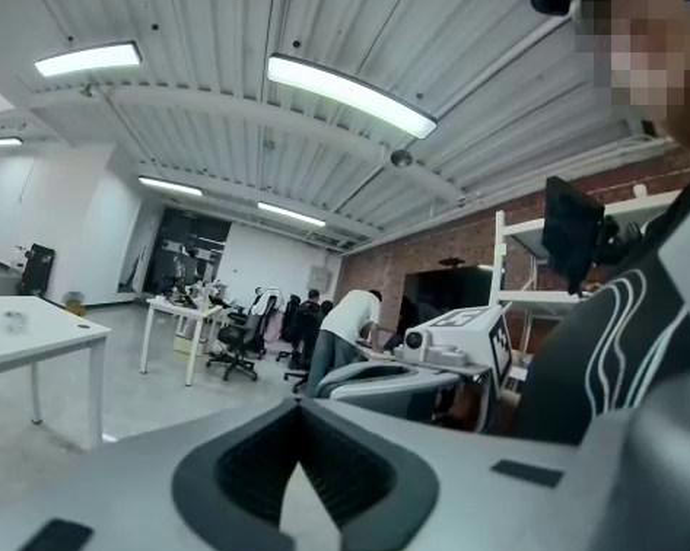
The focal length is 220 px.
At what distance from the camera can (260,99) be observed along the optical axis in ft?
2.983

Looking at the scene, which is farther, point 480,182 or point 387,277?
point 387,277

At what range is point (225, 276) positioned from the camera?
2196 millimetres

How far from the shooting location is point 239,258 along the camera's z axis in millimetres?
2270

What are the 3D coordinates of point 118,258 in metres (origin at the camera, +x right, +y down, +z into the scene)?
(-2.339, -0.226, 1.557)

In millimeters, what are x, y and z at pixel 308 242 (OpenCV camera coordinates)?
(-426, -396, 2582)

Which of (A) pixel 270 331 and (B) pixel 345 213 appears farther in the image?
(B) pixel 345 213

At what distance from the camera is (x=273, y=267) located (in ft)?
7.889

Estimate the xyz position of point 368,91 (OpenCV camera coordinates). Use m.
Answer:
(0.112, -0.659, 0.678)

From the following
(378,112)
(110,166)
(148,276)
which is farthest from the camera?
(148,276)

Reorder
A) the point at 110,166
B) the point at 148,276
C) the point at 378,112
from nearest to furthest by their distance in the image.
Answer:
1. the point at 378,112
2. the point at 110,166
3. the point at 148,276

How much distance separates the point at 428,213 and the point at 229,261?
6.745 feet

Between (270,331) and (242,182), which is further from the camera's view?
(242,182)

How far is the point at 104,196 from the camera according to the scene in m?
1.160

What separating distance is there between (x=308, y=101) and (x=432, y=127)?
23.79 inches

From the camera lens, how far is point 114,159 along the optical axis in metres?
1.144

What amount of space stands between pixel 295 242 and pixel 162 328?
170.5 centimetres

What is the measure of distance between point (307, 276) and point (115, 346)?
1949mm

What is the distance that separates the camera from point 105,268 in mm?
1372

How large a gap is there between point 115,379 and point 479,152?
2216 millimetres

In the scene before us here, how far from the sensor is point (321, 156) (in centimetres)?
139.2

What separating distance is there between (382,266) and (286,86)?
5.488 ft

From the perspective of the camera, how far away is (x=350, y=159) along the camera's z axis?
4.547 ft
